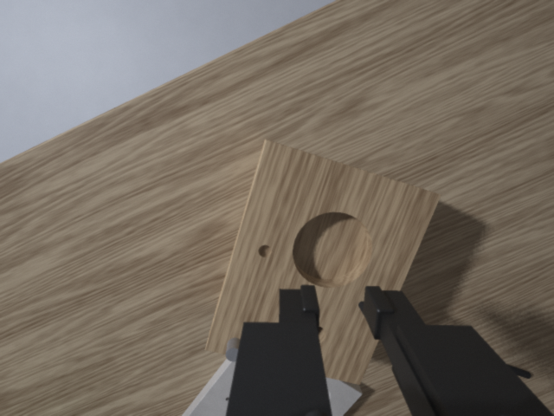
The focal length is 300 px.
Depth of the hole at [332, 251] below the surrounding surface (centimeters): 1.3
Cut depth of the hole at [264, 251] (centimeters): 0.4
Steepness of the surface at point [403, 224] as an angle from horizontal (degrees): 0
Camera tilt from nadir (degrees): 14
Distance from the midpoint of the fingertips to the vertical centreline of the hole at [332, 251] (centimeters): 1.9
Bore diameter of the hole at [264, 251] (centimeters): 0.9
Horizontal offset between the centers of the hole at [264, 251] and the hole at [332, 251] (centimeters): 4.5
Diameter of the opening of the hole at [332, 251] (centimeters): 5.4
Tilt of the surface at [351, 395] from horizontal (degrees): 0
